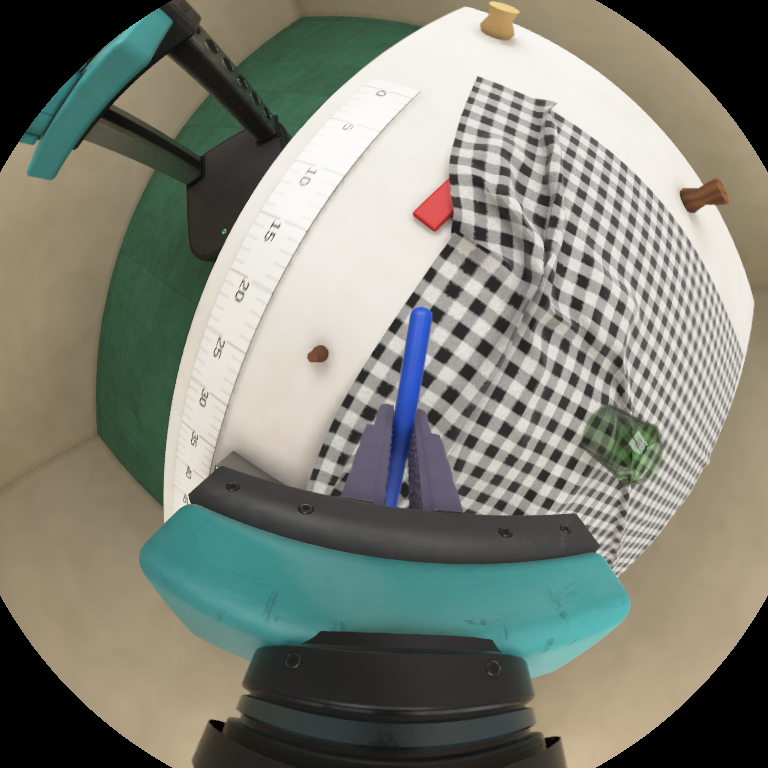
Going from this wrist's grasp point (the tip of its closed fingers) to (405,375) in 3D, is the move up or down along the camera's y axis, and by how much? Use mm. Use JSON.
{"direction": "up", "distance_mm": 34}

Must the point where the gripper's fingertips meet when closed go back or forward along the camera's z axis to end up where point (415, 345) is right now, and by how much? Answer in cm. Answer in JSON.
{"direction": "back", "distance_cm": 5.0}

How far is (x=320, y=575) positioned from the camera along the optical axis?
1.76 inches

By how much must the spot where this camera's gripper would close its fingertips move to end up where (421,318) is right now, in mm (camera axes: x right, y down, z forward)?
(9, -68, -53)

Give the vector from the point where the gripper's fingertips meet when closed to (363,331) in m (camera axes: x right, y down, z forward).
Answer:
(-0.037, -0.088, 0.090)

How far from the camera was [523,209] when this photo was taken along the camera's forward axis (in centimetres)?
24.1

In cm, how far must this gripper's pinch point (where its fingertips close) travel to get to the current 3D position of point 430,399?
11.0

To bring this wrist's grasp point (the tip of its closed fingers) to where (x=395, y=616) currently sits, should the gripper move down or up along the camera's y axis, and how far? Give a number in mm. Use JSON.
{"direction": "down", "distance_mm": 16}

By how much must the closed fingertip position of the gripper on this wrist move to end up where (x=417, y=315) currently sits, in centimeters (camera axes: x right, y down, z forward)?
(0.7, -7.0, -5.3)

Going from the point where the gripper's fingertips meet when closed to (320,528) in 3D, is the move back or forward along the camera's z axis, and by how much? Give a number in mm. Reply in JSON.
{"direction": "back", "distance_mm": 146}

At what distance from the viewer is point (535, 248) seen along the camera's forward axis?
230 mm

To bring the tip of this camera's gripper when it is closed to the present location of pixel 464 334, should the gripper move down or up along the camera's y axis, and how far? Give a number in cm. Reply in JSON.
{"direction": "up", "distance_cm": 8.5}

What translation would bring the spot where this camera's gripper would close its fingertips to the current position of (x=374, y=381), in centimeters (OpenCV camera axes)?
(-2.4, -3.2, 10.0)

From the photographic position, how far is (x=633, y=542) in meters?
0.356

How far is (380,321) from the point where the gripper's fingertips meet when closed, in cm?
13.2

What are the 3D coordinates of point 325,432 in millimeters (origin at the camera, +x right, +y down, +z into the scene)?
(-75, 62, 329)

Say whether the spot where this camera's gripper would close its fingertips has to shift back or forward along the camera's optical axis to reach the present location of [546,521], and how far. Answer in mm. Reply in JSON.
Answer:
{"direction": "back", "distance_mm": 138}

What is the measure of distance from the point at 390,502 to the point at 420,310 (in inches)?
5.22
